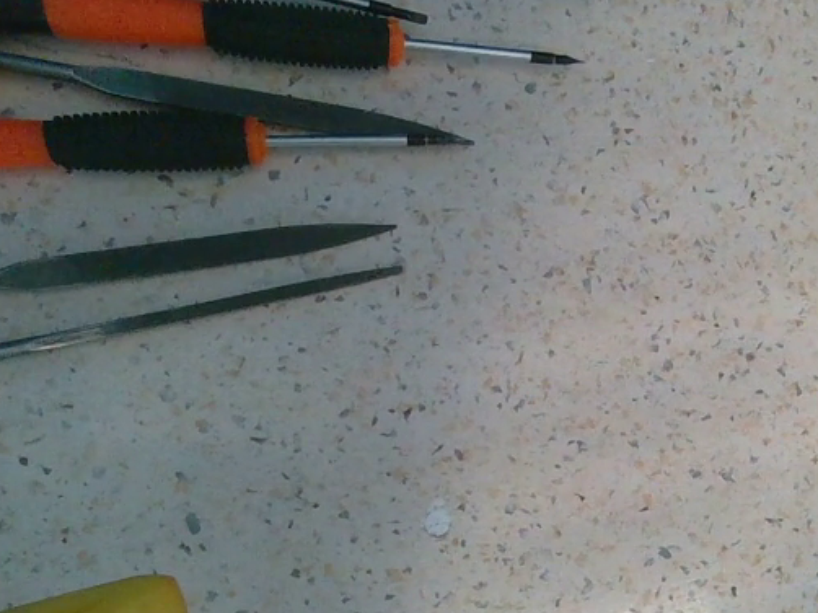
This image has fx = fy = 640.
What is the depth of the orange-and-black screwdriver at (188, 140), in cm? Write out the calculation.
Real span ≈ 1.3 cm
Opposite edges: (188, 113), (188, 170)
Span in the image = 170 − 113 = 57 px
Distance = focal length × real span / span in the image = 640 × 1.3 / 57 = 14.6 cm
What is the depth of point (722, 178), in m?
0.193
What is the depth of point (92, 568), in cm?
15.7
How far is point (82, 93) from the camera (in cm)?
14.9
